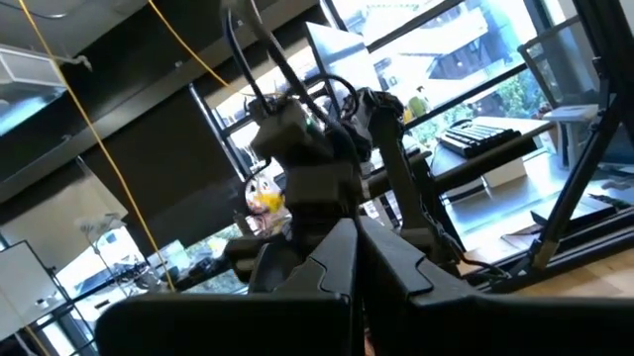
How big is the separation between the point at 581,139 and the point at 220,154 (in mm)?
2909

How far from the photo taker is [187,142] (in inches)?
130.56

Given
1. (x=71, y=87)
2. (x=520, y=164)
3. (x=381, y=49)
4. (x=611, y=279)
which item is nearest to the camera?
(x=611, y=279)

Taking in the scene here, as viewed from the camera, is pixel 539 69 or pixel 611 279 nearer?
pixel 611 279

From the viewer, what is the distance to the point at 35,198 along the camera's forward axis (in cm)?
342.5

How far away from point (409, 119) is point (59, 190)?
374.6 cm

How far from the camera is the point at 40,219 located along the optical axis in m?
3.438

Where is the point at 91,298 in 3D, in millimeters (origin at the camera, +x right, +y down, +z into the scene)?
(-2478, 1271, 3435)

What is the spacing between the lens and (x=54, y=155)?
3.351m

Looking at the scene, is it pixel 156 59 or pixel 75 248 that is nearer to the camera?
pixel 156 59

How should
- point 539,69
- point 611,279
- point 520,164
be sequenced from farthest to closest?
1. point 520,164
2. point 539,69
3. point 611,279

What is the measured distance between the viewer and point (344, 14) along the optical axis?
2.994 metres

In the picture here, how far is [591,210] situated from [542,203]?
77.10 inches

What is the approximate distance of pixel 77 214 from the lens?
3.429 meters

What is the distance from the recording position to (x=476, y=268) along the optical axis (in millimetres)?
609

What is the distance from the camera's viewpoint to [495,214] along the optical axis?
7.925ft

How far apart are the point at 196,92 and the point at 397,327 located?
11.724ft

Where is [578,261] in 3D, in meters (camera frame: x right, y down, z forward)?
(0.410, 0.128, 0.502)

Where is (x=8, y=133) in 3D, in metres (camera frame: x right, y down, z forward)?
(-3.286, -0.499, 3.344)

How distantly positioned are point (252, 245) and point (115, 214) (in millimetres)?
3792

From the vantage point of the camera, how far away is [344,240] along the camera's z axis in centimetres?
8.4

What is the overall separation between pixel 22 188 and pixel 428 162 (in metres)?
4.271
